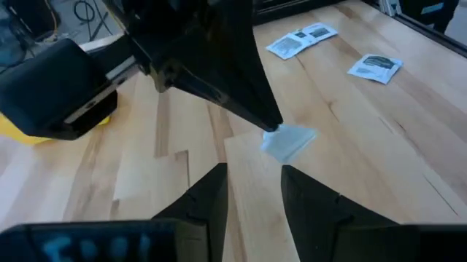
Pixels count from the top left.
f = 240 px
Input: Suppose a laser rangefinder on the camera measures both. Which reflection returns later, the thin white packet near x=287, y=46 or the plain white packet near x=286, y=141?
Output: the thin white packet
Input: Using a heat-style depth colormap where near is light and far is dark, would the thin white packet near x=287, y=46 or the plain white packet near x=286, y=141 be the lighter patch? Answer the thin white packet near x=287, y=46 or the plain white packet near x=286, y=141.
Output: the plain white packet
